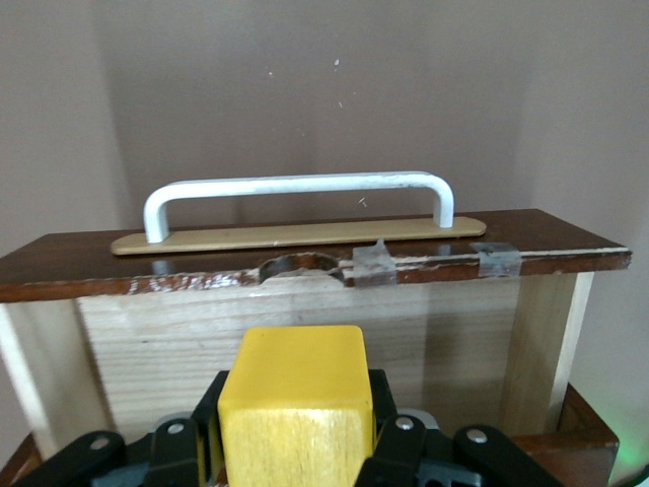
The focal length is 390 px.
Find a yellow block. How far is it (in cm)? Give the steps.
Location: (296, 416)
Endpoints: (218, 406), (371, 406)
Span in the image = 371 - 218 = 153 px
Physical span ≈ 4.9 cm
Depth = focal length * physical span / span in the image = 390 * 4.9 / 153 = 12.5 cm
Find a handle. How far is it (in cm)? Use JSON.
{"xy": [201, 188], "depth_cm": 19.5}
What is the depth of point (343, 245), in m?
0.199
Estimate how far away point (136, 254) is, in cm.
19.7
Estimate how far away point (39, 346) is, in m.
0.212
